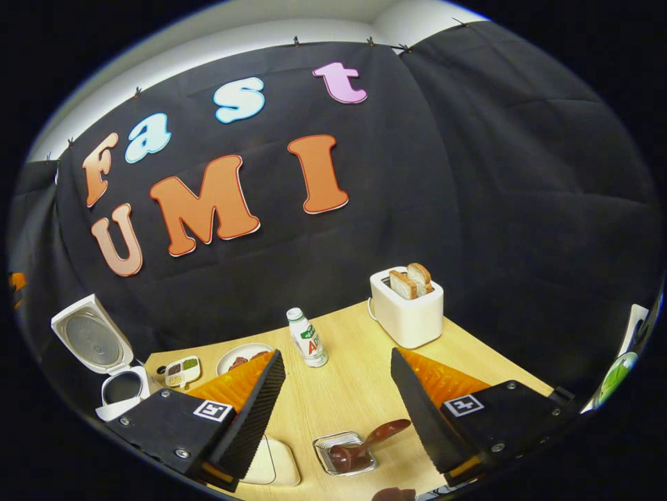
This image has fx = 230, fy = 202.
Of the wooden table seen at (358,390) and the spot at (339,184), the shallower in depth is the wooden table seen at (358,390).
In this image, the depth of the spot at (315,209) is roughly 737 millimeters.
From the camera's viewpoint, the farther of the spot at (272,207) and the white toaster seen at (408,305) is the spot at (272,207).
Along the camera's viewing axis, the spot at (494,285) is 720 millimeters out.
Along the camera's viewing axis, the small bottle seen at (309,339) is 466 millimeters out.
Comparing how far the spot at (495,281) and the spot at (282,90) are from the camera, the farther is the spot at (495,281).
